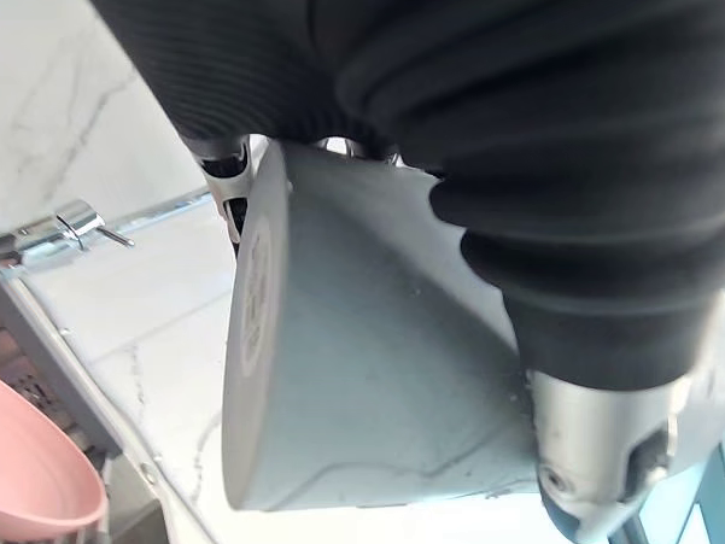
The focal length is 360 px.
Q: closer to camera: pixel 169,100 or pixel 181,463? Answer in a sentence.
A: That would be pixel 169,100.
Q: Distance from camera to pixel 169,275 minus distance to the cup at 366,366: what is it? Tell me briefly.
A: Roughly 44.1 cm farther from the camera.
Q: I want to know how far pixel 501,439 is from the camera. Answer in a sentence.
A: I'd estimate 7.8 cm.
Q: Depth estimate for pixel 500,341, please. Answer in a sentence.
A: It's roughly 7.8 cm from the lens.
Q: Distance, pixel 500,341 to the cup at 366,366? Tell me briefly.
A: About 3.0 cm apart.
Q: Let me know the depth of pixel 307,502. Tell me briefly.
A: Roughly 7.3 cm.
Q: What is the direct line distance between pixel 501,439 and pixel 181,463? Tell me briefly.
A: ~55.9 cm
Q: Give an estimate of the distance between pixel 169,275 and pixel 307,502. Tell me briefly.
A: Best guess: 50.8 cm.
